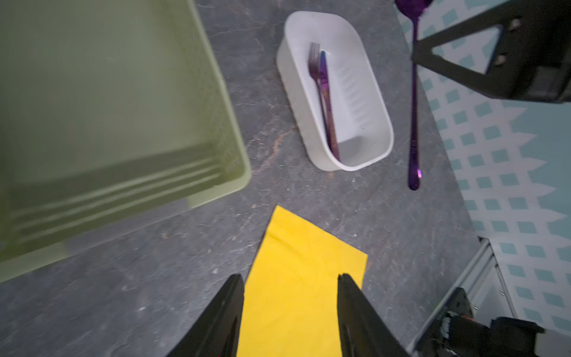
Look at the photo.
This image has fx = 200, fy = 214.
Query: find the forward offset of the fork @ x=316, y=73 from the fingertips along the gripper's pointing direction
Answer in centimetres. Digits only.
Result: 36.0
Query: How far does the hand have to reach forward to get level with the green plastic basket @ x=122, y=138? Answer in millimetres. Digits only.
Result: 161
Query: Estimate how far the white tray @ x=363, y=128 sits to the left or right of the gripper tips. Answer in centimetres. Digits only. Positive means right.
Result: +15.3
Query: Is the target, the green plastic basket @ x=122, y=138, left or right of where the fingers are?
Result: left
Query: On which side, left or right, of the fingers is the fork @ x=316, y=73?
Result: right
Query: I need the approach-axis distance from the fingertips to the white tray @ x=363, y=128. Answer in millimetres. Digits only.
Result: 330
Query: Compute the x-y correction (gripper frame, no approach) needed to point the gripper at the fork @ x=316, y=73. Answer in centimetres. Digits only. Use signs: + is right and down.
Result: (+5.7, -7.4)
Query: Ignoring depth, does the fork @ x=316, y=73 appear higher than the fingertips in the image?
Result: yes
